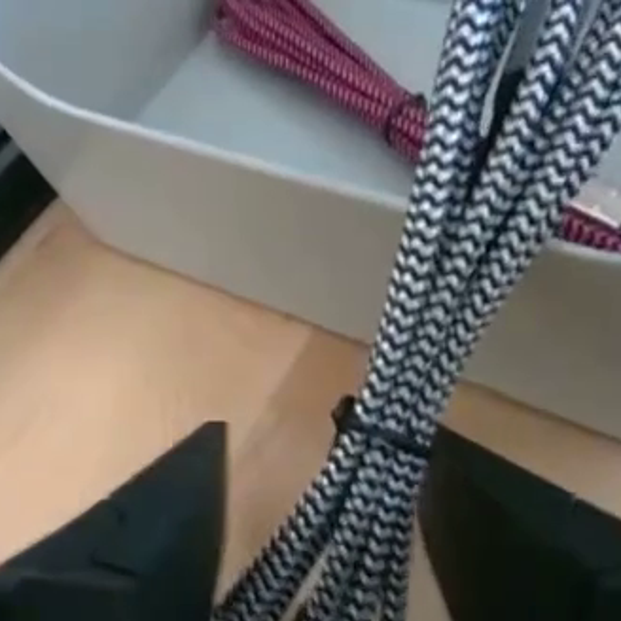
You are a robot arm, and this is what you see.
Query: How much more forward travel do the fingers need to be level with the white bin at <218, 173>?
Result: ~17 millimeters.
Query: in my own camera frame should I move up or down so I'm pointing straight at the white bin at <218, 173>
Result: Up.
Query: How much do the fingers need to go left or right to get in line with the white bin at <218, 173>?
Result: Left by 19 millimeters.
